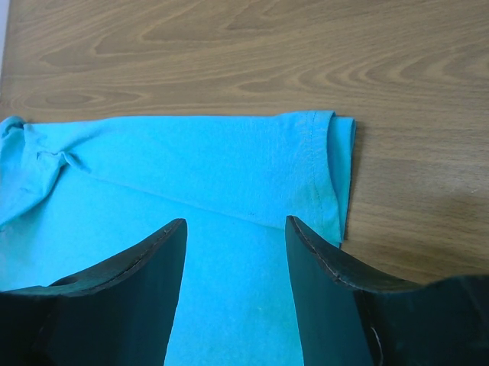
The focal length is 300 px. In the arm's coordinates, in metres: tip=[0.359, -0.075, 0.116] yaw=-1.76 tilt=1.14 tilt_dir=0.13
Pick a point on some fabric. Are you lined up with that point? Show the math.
Fabric: at (89, 187)
Going straight down, the gripper lands at: (307, 226)
Offset right in the image ≈ -0.301 m
Offset up in the image ≈ 0.058 m
Image right, in the arm's axes = (cos(yaw), sin(yaw)) = (cos(-1.76), sin(-1.76)) = (-0.188, -0.982)
Image up, in the arm's axes = (-sin(yaw), cos(yaw)) = (0.982, -0.188)
Move = offset right * image right + offset up * image up = -0.301 * (-0.188, -0.982) + 0.058 * (0.982, -0.188) = (0.114, 0.285) m
Goal = tip + move = (0.359, -0.075) + (0.114, 0.285) = (0.473, 0.210) m
Distance to move = sqrt(0.114^2 + 0.285^2) = 0.307 m
Lined up (within 0.02 m)? 0.307 >= 0.02, so no
